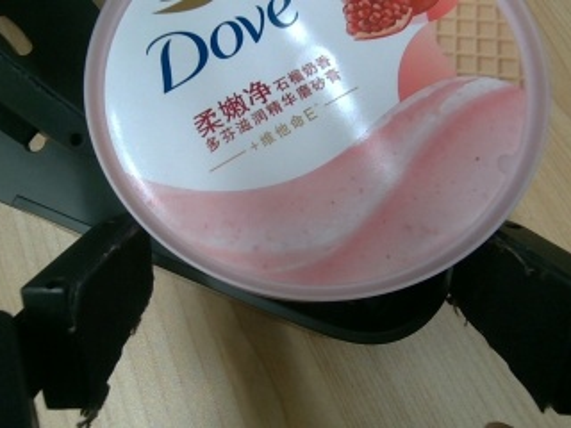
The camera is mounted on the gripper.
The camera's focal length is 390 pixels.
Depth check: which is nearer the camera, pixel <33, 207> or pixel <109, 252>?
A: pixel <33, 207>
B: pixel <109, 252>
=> B
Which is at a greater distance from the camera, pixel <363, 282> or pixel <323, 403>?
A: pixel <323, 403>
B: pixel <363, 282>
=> A
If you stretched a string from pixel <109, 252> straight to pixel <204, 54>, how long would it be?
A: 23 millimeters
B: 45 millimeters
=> B
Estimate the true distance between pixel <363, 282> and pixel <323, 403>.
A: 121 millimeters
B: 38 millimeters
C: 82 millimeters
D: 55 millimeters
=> C
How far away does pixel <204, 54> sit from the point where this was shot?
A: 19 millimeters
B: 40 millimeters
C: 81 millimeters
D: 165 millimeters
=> C
